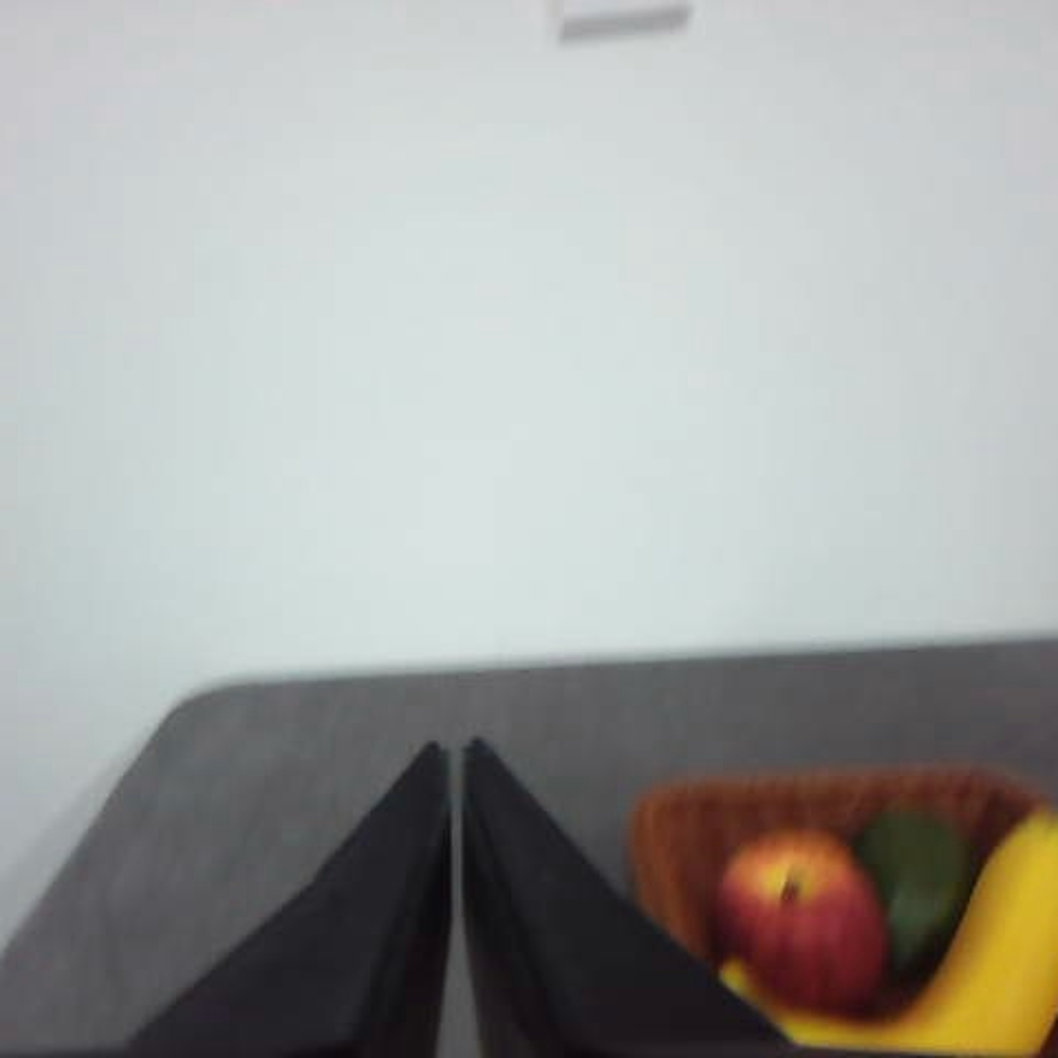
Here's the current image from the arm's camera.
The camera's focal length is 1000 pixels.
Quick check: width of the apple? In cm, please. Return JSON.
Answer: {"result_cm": 6.4}
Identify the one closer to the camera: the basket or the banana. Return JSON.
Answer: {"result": "banana"}
